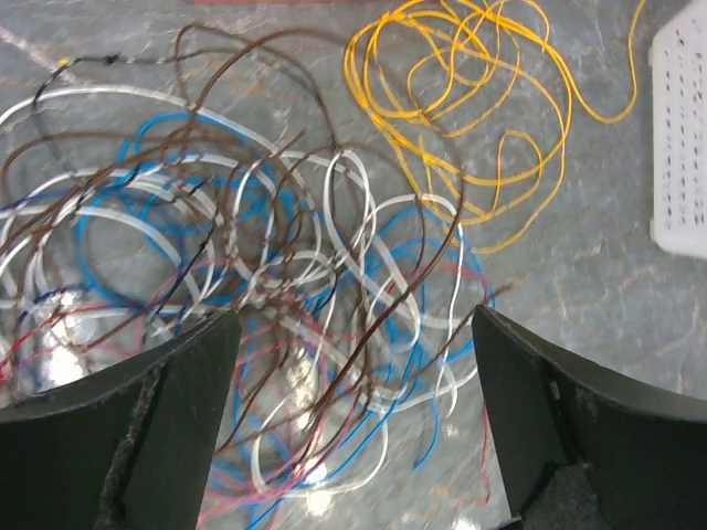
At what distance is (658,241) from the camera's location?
360 millimetres

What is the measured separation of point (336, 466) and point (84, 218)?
0.187 m

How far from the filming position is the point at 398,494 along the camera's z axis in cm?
26.5

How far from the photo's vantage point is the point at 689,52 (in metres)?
0.334

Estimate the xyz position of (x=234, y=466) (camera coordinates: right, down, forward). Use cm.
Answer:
(-6.6, 10.5, 22.6)

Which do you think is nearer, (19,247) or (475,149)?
(19,247)

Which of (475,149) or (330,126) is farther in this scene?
(475,149)

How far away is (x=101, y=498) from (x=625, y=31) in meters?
0.470

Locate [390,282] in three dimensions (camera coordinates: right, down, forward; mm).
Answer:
(19, 10, 265)

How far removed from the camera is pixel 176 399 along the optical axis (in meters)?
0.100

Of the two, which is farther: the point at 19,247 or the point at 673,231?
the point at 673,231

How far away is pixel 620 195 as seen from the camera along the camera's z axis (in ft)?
1.169

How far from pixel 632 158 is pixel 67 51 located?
1.330 feet

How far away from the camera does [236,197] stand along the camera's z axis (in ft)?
0.732

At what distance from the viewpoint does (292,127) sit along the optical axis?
0.814ft

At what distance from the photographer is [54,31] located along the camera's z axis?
20.5cm

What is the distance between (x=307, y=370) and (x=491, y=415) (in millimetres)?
134
